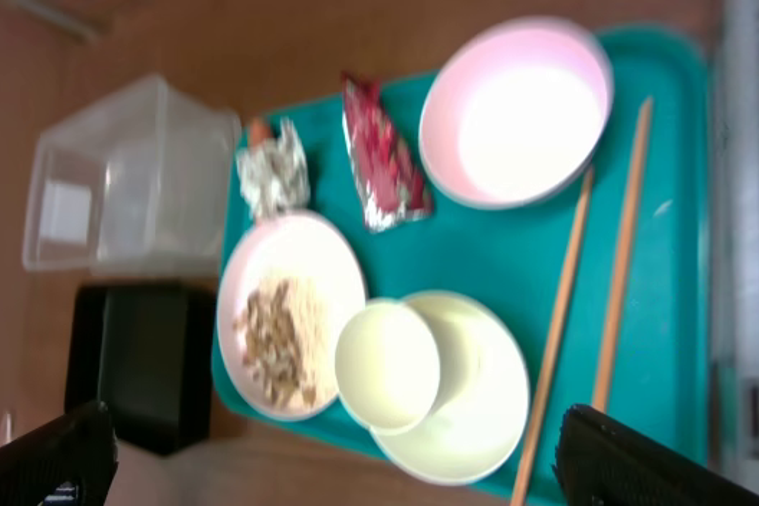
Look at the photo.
Is the teal tray at (480, 253) to the right of the parallel jaws?

yes

How should the bowl at (296, 245) be displaced, using the camera's left/right, up/down and forward/back directions, so that it sits where the red wrapper at (394, 196) is?

8.0 centimetres to the right, then 3.5 centimetres up, then 8.0 centimetres back

Does the gripper overshoot the teal tray at (480, 253) with its fingertips when it advances 40 centimetres in its pointing direction?

yes

